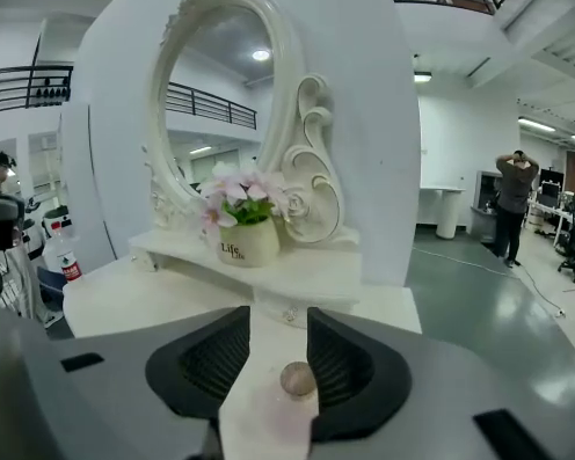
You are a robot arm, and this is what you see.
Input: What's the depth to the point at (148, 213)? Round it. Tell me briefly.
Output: Maybe 56 cm.
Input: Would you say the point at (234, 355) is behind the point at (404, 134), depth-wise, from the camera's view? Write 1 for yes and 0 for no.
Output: 0
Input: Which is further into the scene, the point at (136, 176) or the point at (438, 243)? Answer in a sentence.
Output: The point at (438, 243) is the more distant one.
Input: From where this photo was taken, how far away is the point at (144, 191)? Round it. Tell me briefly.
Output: 53 cm or so.
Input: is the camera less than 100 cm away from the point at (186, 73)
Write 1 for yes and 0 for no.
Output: 0
